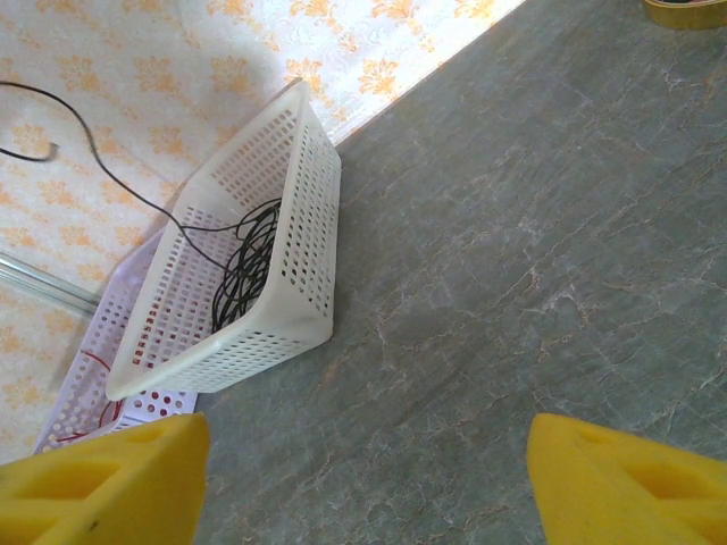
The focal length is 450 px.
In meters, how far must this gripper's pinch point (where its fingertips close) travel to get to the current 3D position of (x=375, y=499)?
0.24

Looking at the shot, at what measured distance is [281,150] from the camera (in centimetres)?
59.4

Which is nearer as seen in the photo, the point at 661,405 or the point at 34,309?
the point at 661,405

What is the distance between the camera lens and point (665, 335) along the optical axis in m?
0.24

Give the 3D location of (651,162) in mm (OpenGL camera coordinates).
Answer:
(189, 71, -294)

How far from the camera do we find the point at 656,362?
0.23m

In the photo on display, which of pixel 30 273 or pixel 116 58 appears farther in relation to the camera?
pixel 30 273

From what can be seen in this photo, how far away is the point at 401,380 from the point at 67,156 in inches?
23.86

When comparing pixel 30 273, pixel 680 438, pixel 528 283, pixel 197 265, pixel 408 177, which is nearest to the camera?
pixel 680 438

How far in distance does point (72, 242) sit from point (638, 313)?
851mm

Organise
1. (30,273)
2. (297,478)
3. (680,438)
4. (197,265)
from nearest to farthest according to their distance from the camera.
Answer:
1. (680,438)
2. (297,478)
3. (197,265)
4. (30,273)

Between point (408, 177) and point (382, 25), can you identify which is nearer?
point (408, 177)

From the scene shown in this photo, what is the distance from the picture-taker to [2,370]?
0.73m

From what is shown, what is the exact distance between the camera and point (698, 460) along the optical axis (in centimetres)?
7.0

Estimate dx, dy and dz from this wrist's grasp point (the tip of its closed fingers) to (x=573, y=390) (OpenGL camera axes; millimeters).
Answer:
(118, -35, -162)

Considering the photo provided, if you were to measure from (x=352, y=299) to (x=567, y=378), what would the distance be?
21.9 cm

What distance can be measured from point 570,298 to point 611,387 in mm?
63

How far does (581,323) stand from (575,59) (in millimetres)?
257

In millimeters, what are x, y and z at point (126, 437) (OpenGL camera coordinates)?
(-43, -30, -78)

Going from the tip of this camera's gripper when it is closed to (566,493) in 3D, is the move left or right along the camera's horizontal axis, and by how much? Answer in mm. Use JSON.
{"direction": "right", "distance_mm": 34}

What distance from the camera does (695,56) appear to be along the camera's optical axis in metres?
0.31

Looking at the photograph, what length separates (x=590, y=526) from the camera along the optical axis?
0.07m

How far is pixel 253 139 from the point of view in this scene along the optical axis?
1.929ft

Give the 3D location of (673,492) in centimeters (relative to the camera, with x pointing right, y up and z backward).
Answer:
(4.9, -3.6, -7.1)

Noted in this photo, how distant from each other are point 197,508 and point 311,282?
311 mm

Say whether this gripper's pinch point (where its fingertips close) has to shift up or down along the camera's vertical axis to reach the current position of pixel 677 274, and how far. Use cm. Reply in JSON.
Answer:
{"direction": "up", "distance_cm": 3.2}

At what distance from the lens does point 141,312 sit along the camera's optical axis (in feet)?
1.66
